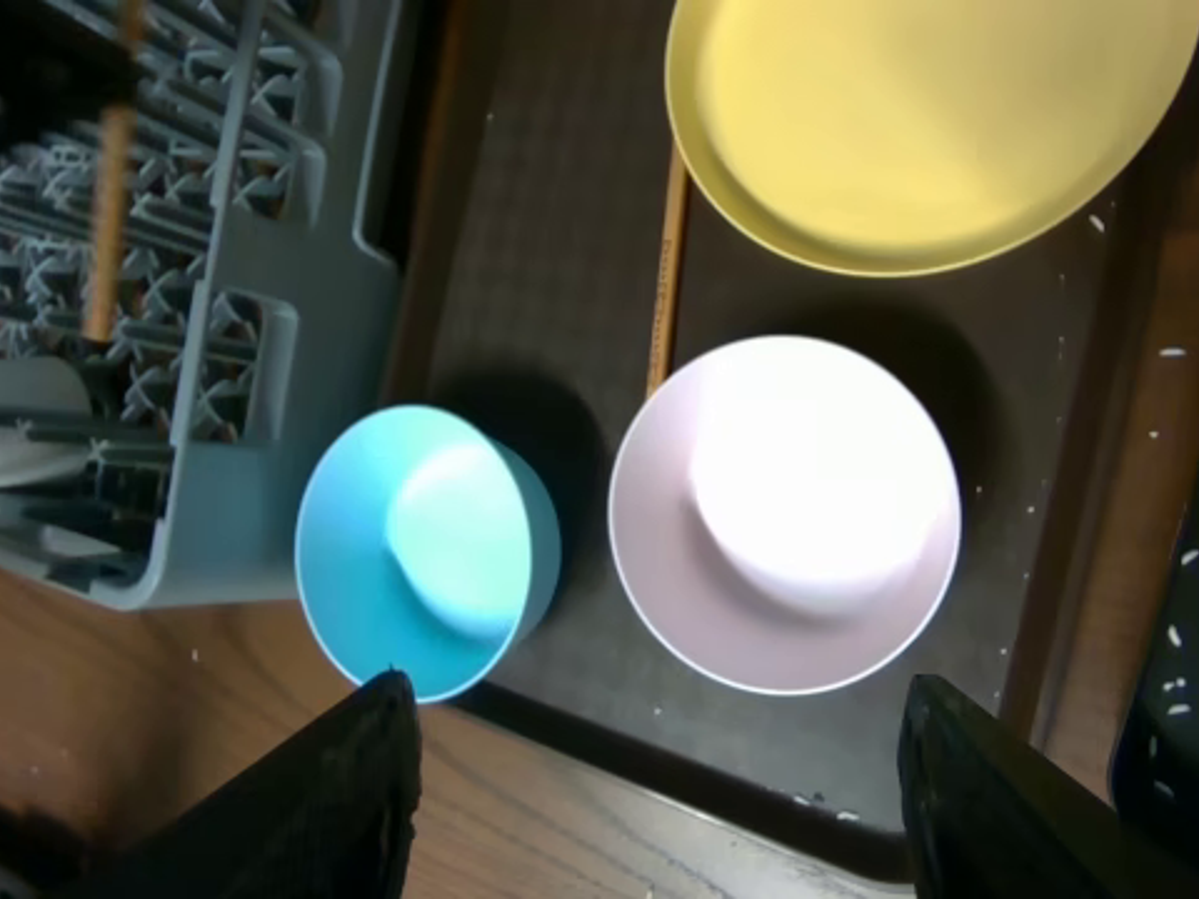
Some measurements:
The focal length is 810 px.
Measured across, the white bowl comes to 12.0 centimeters.
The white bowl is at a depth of 30.9 centimeters.
